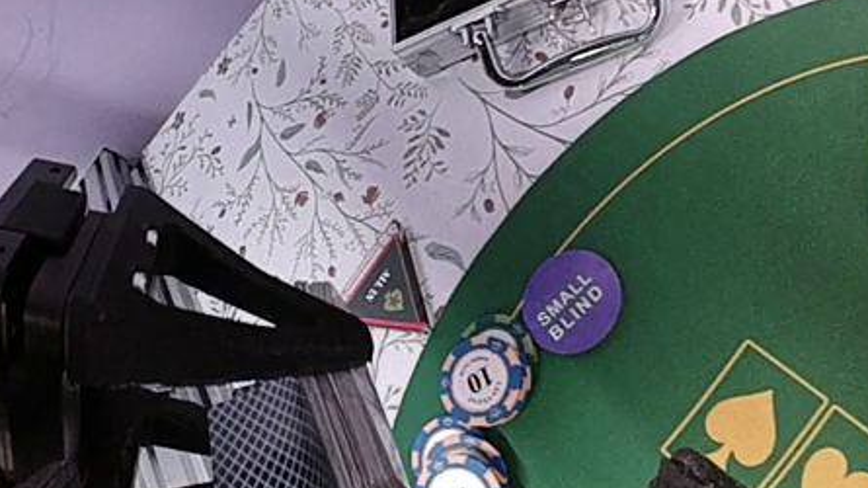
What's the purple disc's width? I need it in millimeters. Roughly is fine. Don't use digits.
forty-eight millimetres
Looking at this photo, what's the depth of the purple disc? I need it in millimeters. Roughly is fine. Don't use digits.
two hundred seventy-five millimetres
